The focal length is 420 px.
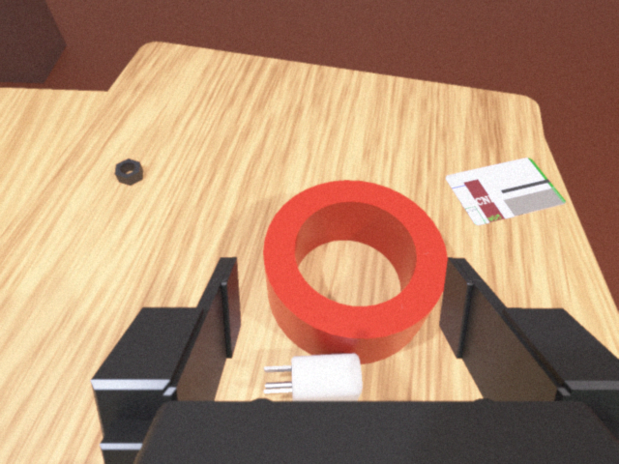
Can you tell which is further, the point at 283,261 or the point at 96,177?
the point at 96,177

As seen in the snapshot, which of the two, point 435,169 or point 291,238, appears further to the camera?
point 435,169

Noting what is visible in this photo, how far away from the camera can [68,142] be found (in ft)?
1.227

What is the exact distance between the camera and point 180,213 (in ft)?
1.092

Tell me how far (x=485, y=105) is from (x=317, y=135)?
0.173m

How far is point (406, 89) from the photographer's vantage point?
429 millimetres

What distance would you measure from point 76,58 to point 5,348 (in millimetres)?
1927

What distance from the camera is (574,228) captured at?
13.30 inches

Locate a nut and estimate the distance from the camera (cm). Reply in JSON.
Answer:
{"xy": [128, 167], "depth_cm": 35.2}

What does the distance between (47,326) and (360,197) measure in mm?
223

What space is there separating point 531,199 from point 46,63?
6.477ft

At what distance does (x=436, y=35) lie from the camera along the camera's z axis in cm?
200.2

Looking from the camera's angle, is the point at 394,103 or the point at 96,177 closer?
the point at 96,177

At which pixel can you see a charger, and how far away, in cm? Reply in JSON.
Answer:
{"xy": [319, 378], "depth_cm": 22.7}

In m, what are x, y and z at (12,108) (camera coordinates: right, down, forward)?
(-0.279, -0.116, 0.397)

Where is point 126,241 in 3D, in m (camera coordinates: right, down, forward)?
(-0.137, 0.007, 0.317)

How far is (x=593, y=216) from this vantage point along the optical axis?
4.647 feet

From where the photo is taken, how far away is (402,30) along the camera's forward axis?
6.616 ft

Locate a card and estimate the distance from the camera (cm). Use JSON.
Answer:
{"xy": [504, 190], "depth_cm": 35.5}

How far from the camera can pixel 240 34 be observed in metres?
1.956
